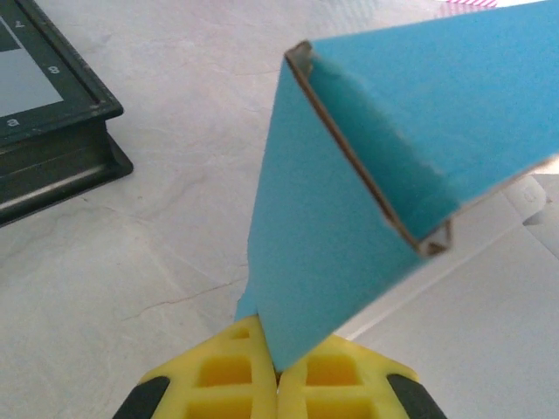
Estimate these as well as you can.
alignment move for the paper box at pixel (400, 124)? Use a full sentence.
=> The alignment correction needed for the paper box at pixel (400, 124) in the tool frame is 1.5 cm to the right and 6.3 cm up.
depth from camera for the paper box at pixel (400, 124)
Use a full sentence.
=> The depth of the paper box at pixel (400, 124) is 4.4 cm.
